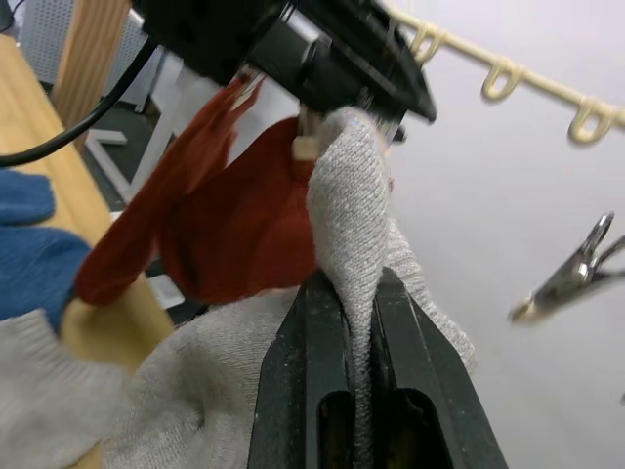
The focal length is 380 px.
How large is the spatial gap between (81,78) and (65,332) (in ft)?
1.03

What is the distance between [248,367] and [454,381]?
5.5 cm

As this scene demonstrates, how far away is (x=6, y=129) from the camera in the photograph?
367 millimetres

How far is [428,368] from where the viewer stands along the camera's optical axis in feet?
0.20

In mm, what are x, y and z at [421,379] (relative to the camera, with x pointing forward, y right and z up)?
(61, 17, -23)

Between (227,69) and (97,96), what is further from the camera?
(97,96)

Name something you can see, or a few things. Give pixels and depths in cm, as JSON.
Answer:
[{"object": "light grey sock", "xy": [356, 224], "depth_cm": 7.6}]

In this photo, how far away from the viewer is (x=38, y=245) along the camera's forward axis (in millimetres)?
279

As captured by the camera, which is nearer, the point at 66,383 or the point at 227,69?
the point at 227,69

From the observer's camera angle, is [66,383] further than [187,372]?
Yes

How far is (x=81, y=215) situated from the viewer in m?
0.34

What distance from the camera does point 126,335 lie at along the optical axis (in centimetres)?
28.3

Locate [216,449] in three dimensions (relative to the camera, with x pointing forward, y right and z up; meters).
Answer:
(0.106, -0.027, -0.061)

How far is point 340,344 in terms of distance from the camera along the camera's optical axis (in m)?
0.07

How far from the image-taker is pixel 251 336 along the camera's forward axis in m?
0.10

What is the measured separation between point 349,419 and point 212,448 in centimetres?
6.6

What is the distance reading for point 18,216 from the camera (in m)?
0.28
